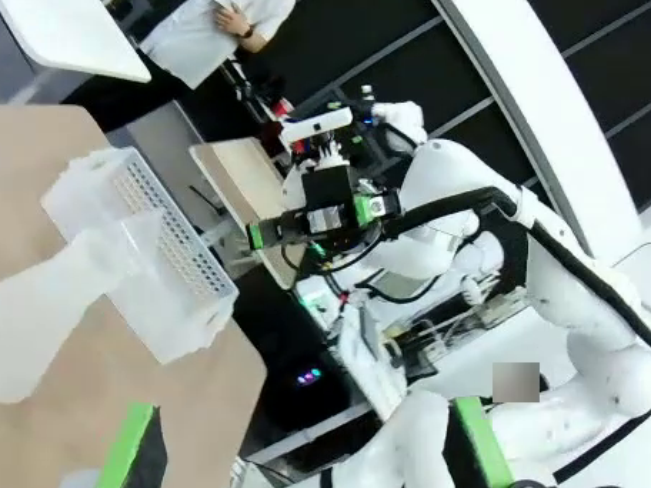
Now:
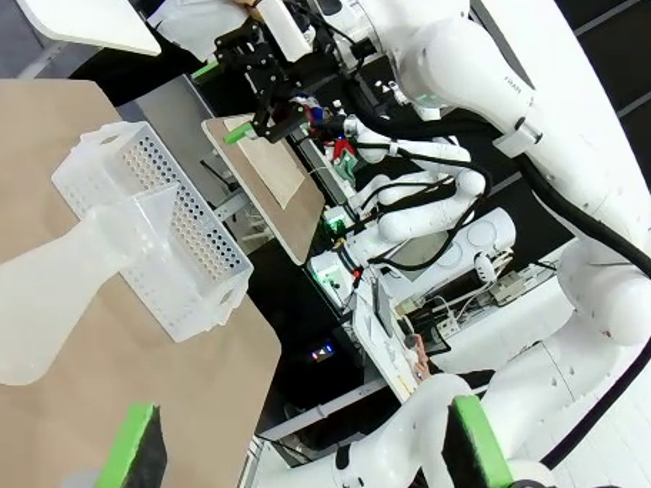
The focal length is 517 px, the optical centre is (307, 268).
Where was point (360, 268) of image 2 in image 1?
[346, 292]
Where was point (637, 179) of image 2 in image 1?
[625, 199]
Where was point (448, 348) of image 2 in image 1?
[436, 372]
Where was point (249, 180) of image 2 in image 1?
[237, 205]
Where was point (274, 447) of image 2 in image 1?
[259, 469]
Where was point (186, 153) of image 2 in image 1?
[174, 178]
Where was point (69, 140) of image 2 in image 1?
[58, 165]
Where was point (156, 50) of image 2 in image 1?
[146, 77]
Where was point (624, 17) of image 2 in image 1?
[610, 40]
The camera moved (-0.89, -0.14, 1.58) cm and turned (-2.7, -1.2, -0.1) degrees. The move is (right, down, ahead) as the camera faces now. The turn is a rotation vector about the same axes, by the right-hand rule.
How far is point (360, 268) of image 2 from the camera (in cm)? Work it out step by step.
Same point in image 1: (346, 292)
Lens distortion: small
Corrected for the turn = (346, 292) rotated by (2.7, 1.2, 0.1) degrees = (357, 268)
Disparity in x = 357 - 360 = -3 px, too small to triangulate
Estimated depth ≈ 192.4 cm
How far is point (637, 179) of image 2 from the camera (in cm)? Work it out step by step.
Same point in image 1: (625, 199)
Lens distortion: too large to triangulate
Estimated depth ≈ 388.3 cm
